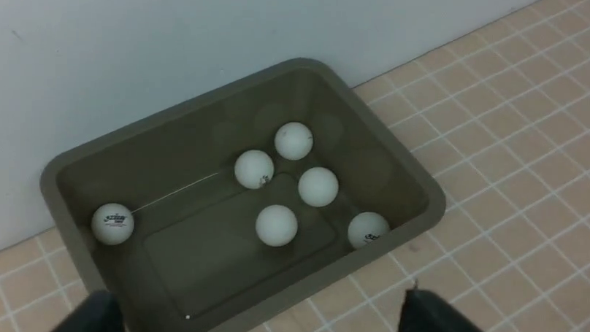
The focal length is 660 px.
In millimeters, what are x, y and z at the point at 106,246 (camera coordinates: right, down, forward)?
(-182, 78, 627)

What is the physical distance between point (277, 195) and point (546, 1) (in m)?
0.48

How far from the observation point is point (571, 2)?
2.956 ft

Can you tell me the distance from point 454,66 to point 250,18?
0.32m

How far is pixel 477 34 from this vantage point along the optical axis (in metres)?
0.85

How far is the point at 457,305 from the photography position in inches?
24.56

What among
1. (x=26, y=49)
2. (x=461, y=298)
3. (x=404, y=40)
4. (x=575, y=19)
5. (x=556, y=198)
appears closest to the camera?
(x=26, y=49)

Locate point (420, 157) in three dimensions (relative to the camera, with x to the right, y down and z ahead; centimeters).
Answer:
(13.5, -0.9, 72.7)

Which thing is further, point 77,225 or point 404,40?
point 404,40

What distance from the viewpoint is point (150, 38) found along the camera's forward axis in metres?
0.55

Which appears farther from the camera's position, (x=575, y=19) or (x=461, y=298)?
(x=575, y=19)

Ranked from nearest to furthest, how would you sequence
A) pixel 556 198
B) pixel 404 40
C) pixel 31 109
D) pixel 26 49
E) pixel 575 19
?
pixel 26 49, pixel 31 109, pixel 556 198, pixel 404 40, pixel 575 19

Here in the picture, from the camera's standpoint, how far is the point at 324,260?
64.0 centimetres

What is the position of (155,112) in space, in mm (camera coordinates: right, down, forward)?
(-132, -51, 618)

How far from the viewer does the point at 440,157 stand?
72.9 centimetres

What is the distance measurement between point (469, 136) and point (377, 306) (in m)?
0.24

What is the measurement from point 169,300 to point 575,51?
0.58m

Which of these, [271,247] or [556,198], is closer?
[271,247]

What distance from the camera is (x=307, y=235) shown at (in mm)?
655

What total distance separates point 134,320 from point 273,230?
0.15 meters

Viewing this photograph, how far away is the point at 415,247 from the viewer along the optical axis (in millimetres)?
658

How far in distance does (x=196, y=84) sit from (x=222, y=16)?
7.6 cm

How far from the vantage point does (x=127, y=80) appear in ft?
1.85
